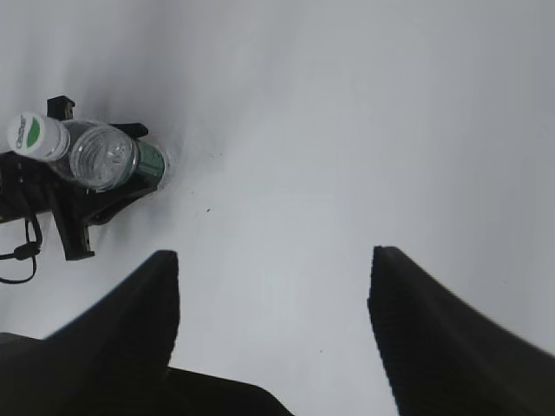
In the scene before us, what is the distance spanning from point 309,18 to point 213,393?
393mm

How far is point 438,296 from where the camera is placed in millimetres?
90

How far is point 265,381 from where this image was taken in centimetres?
42.0

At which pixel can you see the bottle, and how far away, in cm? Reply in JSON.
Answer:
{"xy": [109, 158], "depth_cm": 36.1}

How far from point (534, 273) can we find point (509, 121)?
136 millimetres

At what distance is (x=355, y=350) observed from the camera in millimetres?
402

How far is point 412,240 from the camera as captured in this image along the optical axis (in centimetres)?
39.8

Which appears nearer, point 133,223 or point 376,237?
point 376,237

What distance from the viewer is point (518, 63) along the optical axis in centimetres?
39.1

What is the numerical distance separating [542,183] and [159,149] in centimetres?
36.7

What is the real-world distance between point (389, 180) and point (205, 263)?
0.20 metres

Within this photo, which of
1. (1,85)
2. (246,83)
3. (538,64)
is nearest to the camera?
(538,64)

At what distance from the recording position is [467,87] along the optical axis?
39.9 centimetres

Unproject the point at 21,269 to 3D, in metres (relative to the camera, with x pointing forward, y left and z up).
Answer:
(0.494, 0.297, -0.089)

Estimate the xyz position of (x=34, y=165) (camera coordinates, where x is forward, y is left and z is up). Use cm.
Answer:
(38.0, 21.7, 2.3)

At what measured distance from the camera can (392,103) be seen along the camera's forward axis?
0.41 m

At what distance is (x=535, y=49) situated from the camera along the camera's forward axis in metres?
0.39

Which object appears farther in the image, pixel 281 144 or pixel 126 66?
pixel 126 66
